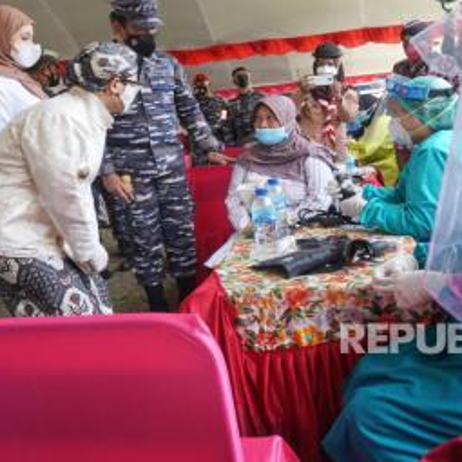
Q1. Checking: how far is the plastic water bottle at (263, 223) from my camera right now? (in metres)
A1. 2.12 m

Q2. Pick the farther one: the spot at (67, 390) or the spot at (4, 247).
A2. the spot at (4, 247)

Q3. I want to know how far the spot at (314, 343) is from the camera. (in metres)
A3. 1.74 m

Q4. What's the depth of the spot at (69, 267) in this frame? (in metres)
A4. 1.90 m

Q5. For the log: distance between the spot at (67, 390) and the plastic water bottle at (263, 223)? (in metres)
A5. 1.06 m

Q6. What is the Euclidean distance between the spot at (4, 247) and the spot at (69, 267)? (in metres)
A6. 0.21 m

